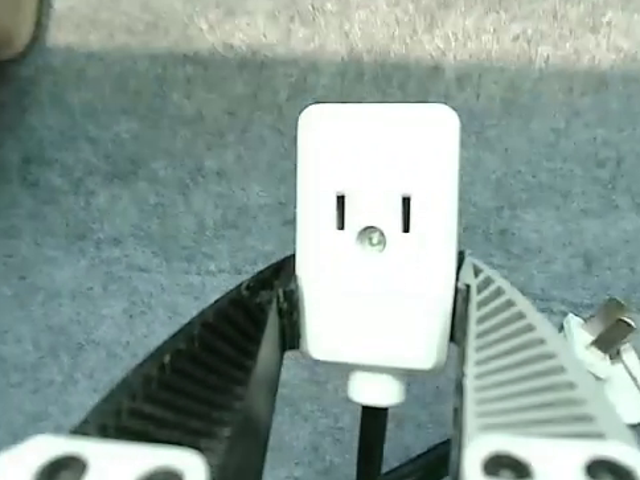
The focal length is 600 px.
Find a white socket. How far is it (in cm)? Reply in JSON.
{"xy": [377, 191], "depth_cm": 11.9}
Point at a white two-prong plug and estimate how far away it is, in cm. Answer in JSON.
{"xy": [627, 362], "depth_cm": 18.6}
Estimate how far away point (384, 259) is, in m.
0.12
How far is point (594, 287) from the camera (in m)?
0.20
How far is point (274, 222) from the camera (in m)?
0.23
